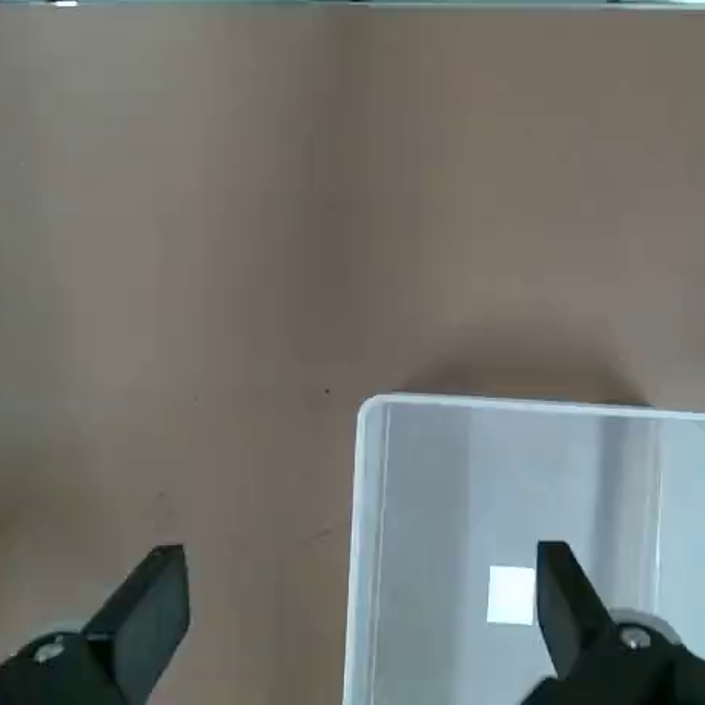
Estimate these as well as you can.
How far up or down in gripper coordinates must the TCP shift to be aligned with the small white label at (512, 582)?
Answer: 17.0 cm down.
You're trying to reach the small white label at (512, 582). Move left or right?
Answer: Right.
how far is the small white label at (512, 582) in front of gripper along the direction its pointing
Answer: Approx. 28.9 cm.
